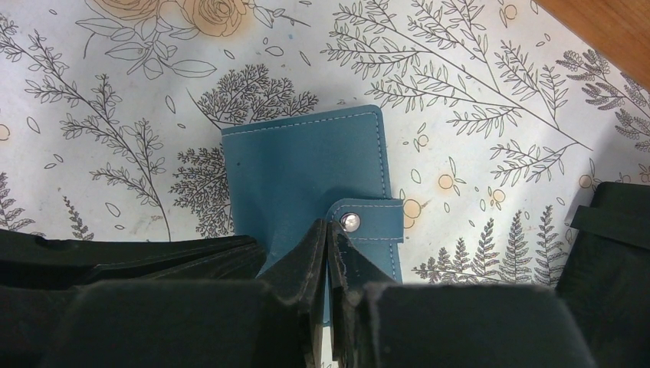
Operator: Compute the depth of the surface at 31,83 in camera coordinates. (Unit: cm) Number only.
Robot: 15.1
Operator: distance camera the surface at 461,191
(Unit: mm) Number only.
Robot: 185
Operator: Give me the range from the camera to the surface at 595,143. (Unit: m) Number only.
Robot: 0.192
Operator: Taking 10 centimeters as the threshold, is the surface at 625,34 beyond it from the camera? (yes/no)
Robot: yes
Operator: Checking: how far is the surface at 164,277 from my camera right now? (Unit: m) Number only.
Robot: 0.101
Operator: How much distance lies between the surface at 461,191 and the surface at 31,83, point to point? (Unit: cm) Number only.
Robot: 21.9
